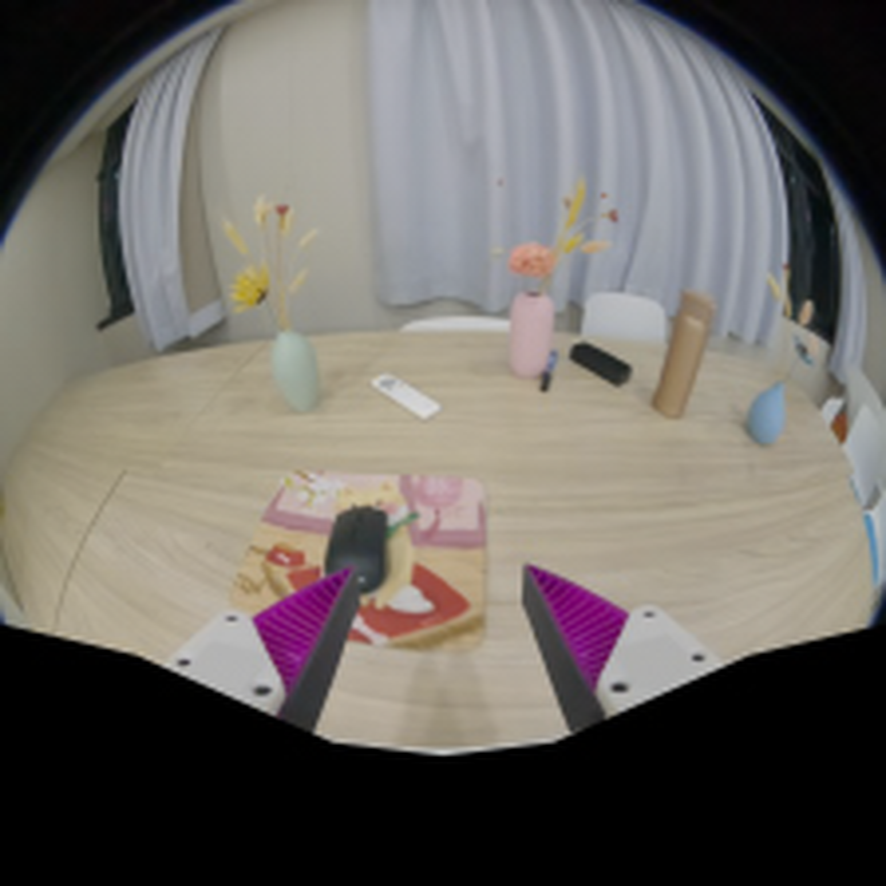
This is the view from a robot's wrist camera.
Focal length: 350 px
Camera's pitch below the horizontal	41°
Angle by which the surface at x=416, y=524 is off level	1°
